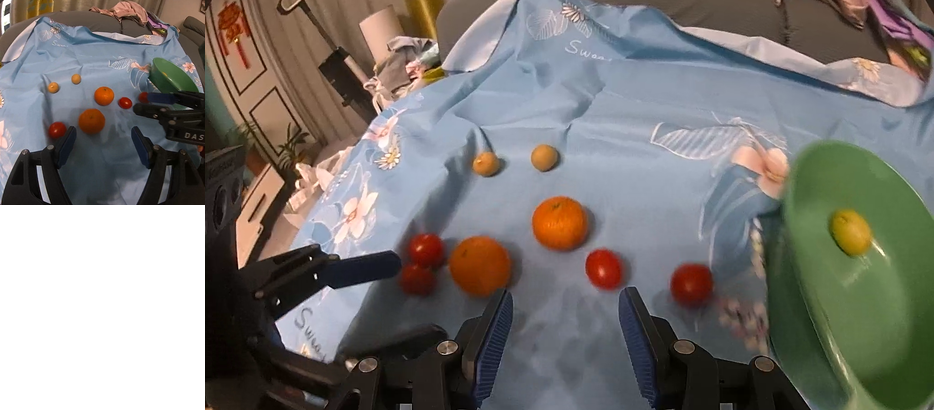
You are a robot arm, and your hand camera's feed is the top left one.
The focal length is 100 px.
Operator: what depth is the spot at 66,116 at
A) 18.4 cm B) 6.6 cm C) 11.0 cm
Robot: A
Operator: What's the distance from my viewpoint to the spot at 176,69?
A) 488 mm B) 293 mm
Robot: B
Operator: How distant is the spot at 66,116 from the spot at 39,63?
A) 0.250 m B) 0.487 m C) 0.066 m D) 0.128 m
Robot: A
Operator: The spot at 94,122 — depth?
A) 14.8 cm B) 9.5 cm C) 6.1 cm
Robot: A
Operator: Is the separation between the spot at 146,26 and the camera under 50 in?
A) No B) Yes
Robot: B
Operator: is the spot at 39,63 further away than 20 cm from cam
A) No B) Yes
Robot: B
